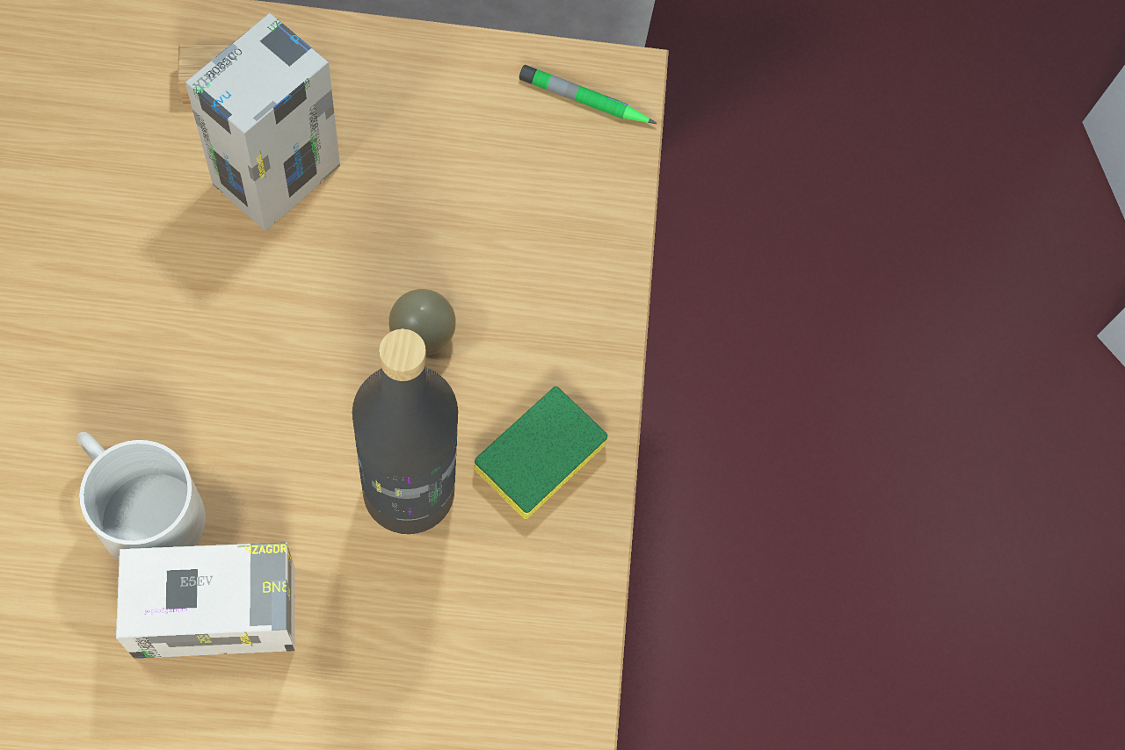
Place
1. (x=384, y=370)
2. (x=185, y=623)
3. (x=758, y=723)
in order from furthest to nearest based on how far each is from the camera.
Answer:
(x=758, y=723)
(x=185, y=623)
(x=384, y=370)

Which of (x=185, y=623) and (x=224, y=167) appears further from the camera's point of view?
(x=224, y=167)

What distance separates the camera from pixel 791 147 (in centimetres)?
232.4

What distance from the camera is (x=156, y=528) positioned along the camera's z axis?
4.120 feet

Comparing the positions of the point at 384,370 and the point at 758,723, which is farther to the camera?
the point at 758,723

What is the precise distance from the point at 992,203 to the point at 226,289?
4.458 feet

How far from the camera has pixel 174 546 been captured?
1.214m

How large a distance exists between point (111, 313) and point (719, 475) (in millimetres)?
1013

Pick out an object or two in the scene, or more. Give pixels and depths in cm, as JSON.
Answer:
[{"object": "sponge", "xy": [540, 452], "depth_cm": 128.4}]

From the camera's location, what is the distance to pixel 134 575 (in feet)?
3.828

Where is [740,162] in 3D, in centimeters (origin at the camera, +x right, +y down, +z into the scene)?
(26.4, -31.5, 230.7)

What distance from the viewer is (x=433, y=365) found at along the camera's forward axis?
1.331 meters

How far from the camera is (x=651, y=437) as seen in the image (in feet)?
6.999

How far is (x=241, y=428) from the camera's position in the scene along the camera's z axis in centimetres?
129.7

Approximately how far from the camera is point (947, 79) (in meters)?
2.390

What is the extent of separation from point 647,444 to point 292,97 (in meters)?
1.007

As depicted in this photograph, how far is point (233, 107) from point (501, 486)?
0.370 m

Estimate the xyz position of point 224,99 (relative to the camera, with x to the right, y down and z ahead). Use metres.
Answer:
(-0.266, -0.217, 1.220)
